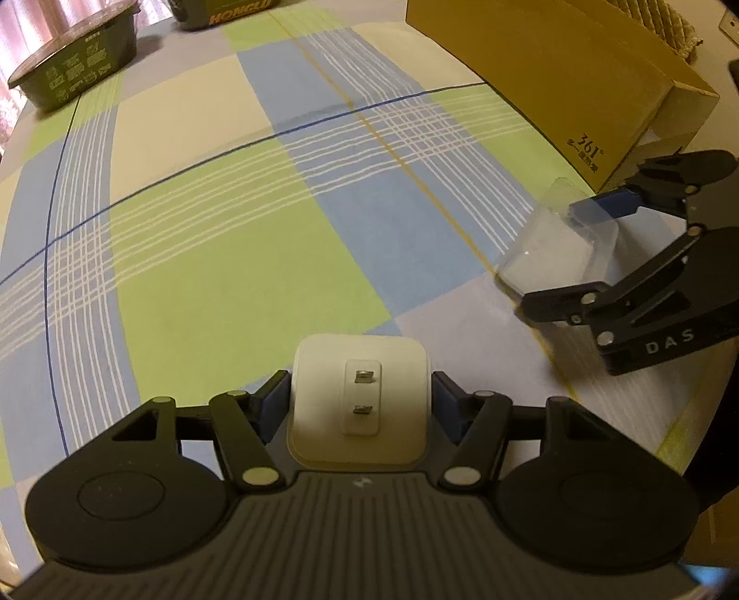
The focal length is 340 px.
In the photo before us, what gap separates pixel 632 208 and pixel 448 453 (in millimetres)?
185

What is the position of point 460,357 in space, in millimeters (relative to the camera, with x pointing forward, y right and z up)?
(177, 52, -33)

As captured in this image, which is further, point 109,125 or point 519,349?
point 109,125

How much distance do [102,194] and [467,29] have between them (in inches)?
14.94

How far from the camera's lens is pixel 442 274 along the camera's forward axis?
197mm

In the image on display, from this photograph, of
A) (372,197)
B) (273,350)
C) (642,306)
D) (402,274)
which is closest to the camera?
(642,306)

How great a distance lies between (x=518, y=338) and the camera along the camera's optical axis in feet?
0.598

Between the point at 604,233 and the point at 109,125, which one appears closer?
the point at 604,233

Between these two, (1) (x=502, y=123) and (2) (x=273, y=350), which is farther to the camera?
(1) (x=502, y=123)

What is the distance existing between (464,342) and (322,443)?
9.5 centimetres

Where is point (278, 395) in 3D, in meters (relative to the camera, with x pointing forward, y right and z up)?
(0.122, -0.031, -0.037)

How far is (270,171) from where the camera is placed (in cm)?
22.5

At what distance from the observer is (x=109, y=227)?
0.660 ft

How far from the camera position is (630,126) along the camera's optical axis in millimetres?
172

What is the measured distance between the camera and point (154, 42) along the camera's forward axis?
329 mm

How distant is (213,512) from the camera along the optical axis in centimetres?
4.7

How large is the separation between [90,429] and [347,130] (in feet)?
0.901

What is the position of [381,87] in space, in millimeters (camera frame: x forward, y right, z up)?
(275, 17, 190)

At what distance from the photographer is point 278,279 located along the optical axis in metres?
0.191

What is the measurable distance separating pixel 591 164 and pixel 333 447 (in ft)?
0.923

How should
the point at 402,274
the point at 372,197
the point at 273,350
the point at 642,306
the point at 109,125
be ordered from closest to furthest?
the point at 642,306 < the point at 273,350 < the point at 402,274 < the point at 372,197 < the point at 109,125

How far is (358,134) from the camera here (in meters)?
0.246

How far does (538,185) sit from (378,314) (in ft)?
0.553
